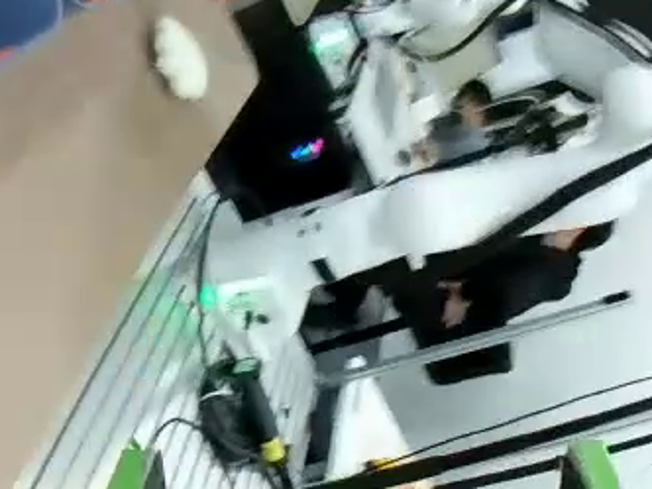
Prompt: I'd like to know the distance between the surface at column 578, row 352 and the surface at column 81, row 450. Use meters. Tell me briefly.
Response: The surface at column 578, row 352 and the surface at column 81, row 450 are 2.965 m apart.

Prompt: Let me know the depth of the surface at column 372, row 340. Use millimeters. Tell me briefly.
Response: Measured from the camera, the surface at column 372, row 340 is 3064 mm away.

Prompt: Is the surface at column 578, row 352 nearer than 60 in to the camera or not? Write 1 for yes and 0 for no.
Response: 0

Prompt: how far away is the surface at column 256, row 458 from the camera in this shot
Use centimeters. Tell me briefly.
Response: The z-distance from the camera to the surface at column 256, row 458 is 102.7 cm.

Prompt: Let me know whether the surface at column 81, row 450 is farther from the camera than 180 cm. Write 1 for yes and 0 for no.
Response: 0

